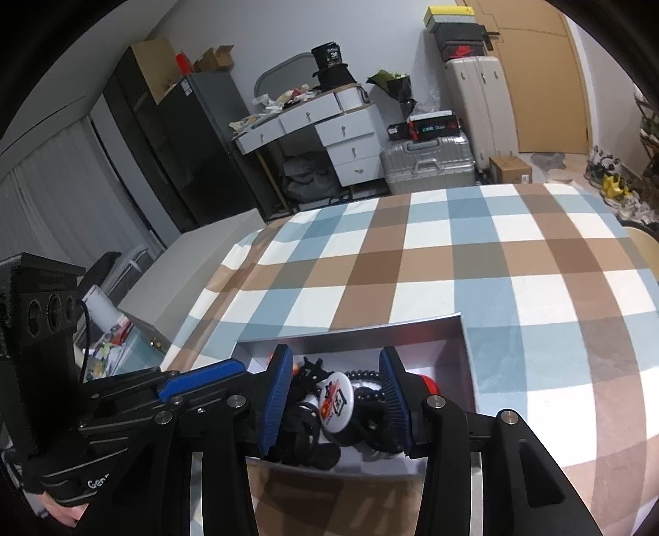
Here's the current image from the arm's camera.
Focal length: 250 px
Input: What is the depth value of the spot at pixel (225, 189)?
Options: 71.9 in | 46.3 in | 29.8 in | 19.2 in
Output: 71.9 in
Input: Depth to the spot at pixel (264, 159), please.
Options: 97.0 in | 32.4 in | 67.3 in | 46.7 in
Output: 67.3 in
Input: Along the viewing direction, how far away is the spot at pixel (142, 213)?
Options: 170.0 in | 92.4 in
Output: 92.4 in
